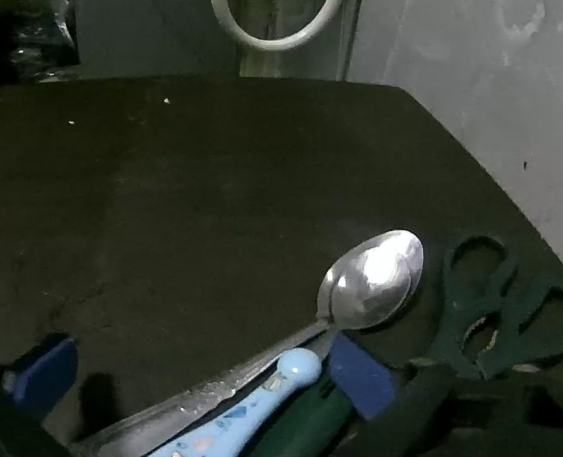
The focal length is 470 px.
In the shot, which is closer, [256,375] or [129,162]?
[256,375]

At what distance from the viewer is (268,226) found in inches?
9.83

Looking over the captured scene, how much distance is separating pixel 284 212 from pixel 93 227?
0.343 ft

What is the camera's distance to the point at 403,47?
0.475 metres

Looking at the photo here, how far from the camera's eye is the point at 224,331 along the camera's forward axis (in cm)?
18.8

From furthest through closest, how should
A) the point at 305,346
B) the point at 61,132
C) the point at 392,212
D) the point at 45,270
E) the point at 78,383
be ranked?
the point at 61,132
the point at 392,212
the point at 45,270
the point at 305,346
the point at 78,383

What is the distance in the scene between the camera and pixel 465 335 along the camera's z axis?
185 mm

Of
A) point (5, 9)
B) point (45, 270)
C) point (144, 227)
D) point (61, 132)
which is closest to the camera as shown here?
point (45, 270)

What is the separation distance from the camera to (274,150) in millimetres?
320

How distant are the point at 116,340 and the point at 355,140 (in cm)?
23.7

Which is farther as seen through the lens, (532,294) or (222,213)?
(222,213)

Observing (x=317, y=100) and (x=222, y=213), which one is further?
(x=317, y=100)

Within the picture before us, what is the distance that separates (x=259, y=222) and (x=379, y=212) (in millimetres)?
71

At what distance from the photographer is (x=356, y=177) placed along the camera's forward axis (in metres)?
0.300

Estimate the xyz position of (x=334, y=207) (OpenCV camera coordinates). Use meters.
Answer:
(0.031, -0.012, 0.271)

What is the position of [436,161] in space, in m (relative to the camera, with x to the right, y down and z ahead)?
(0.115, -0.048, 0.333)

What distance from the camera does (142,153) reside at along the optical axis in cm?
30.5

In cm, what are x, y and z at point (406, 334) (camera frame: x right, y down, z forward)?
(5.4, 4.5, 19.4)

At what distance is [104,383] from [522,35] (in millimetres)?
323

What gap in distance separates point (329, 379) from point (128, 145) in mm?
225

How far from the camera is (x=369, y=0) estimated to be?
1.794 feet

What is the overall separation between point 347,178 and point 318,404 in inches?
6.82

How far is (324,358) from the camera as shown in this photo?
0.564ft
